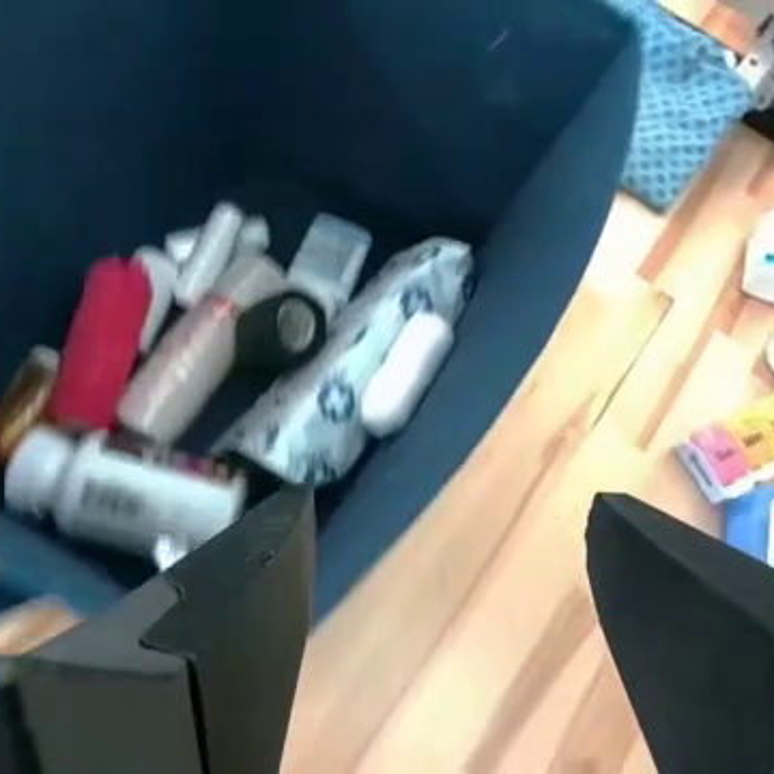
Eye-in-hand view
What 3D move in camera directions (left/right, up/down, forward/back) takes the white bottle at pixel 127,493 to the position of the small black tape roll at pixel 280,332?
right: 7.4 centimeters, up: 9.5 centimeters, forward: 7.0 centimeters
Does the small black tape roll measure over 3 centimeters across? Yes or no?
yes
